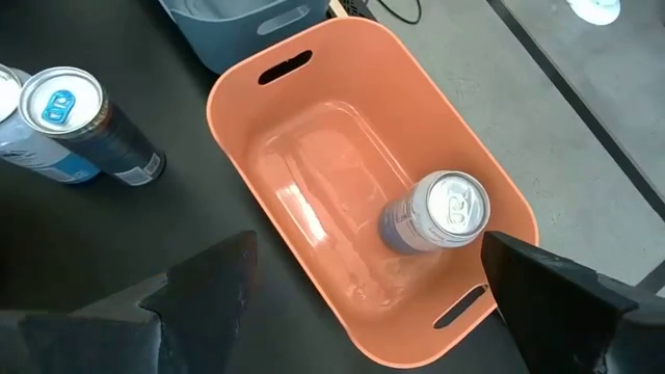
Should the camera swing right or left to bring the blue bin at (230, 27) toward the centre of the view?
Left
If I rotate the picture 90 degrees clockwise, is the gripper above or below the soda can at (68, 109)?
Below
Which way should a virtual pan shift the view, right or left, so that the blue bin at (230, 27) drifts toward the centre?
Left
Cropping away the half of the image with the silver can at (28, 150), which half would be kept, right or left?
Right
